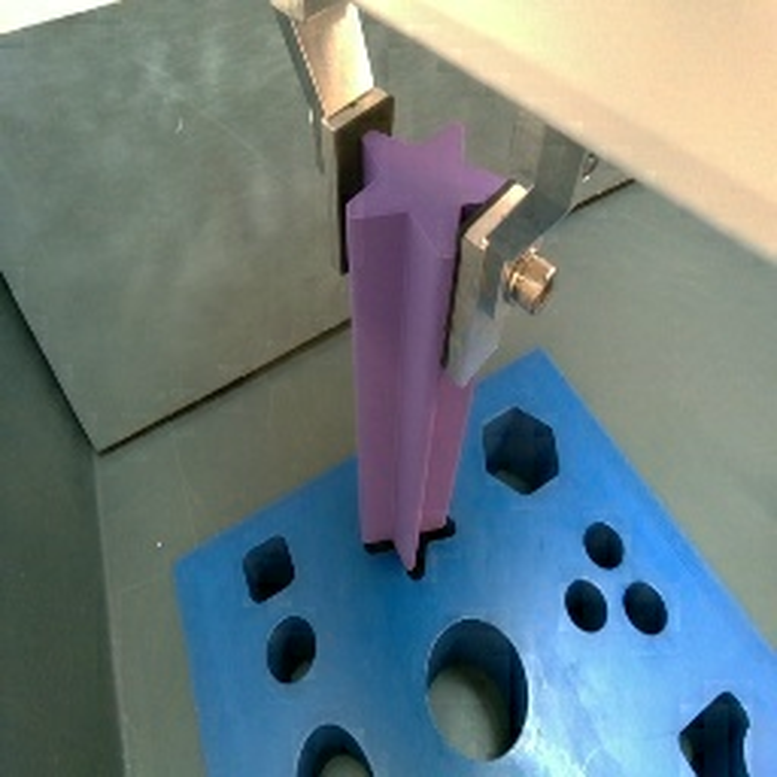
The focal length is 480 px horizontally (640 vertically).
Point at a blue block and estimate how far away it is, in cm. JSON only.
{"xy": [614, 641], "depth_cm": 21.0}
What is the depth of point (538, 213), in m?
0.105
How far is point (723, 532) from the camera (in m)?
0.284
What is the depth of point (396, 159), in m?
0.133
